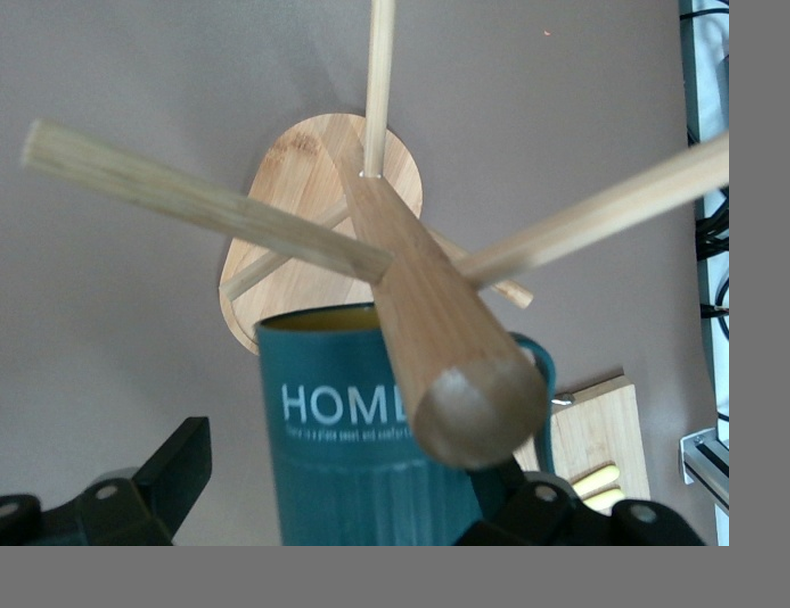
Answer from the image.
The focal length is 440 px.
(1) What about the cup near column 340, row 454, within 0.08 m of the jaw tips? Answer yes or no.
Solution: Yes
